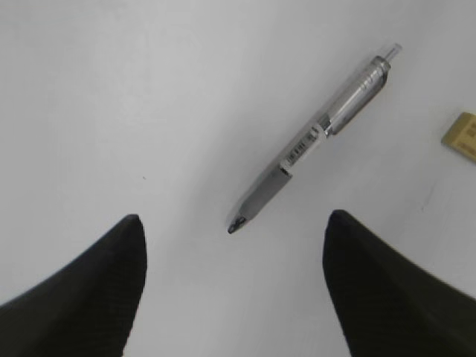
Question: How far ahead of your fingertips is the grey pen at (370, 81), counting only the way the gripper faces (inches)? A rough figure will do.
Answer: 4 inches.

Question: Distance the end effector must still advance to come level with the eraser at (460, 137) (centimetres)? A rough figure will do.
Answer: 9 centimetres.

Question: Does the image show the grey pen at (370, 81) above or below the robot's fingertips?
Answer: Above.

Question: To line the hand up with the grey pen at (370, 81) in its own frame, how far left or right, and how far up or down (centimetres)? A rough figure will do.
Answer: 8 centimetres to the right / 3 centimetres up.

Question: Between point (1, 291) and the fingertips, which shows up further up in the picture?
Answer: The fingertips.

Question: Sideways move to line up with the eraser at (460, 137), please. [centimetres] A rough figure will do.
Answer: 13 centimetres to the right.

